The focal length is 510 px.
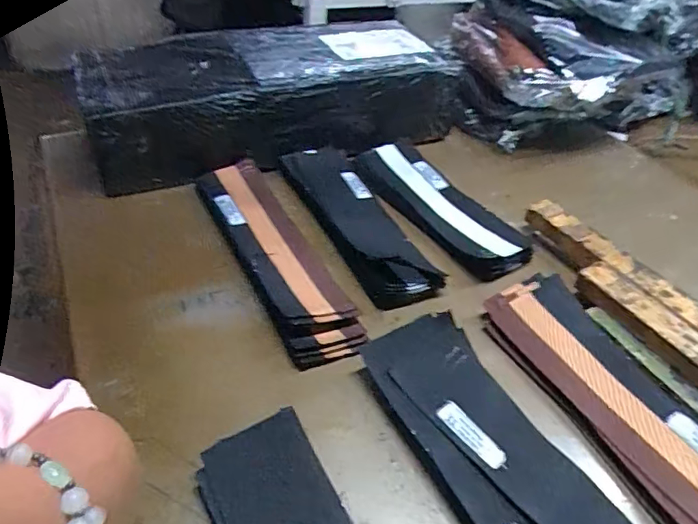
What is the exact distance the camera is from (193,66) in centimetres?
72.6

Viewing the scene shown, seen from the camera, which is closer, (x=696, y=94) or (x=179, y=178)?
(x=179, y=178)

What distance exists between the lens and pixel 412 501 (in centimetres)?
39.8

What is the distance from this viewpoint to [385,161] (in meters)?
0.76

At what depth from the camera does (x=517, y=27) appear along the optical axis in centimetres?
81.1

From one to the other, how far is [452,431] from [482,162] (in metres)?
0.54

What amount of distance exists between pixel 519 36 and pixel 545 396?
58.3 cm

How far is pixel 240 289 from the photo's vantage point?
56.2 cm

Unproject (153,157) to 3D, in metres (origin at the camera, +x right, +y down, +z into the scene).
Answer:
(-0.250, -0.133, 0.659)

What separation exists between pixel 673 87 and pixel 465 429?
790 mm

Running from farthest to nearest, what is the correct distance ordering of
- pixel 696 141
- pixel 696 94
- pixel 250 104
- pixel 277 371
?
pixel 696 94 → pixel 696 141 → pixel 250 104 → pixel 277 371

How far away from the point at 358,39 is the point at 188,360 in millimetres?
573

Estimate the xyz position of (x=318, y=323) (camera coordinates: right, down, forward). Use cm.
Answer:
(-3.0, 6.0, 49.5)

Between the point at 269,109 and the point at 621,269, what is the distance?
47.3 cm

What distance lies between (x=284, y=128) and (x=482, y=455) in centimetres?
49.1

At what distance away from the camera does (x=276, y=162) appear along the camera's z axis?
72.3cm

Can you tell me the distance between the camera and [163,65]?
71.4 centimetres

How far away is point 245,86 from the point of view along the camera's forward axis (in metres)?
0.67

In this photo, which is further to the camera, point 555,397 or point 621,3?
point 621,3

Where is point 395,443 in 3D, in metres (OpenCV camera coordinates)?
(0.039, 0.154, 0.436)

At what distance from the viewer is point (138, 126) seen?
25.22 inches

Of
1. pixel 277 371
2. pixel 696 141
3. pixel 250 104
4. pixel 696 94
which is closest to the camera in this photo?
pixel 277 371

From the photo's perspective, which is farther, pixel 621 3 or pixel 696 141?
pixel 696 141
